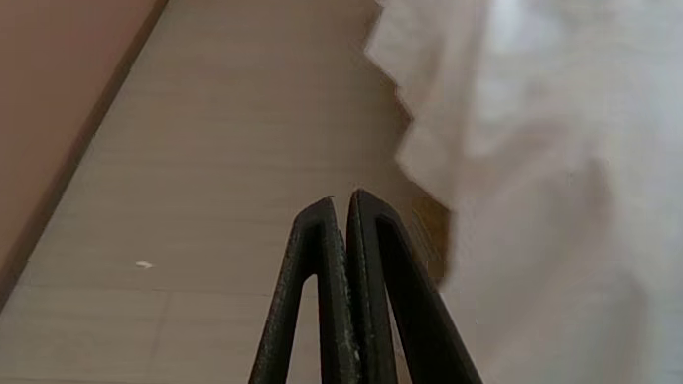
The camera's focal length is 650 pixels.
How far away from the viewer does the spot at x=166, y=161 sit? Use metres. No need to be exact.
1.3
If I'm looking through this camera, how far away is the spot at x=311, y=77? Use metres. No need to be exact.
1.7
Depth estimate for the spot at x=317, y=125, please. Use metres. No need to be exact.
1.5
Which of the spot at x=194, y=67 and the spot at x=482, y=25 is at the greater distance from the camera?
spot at x=194, y=67
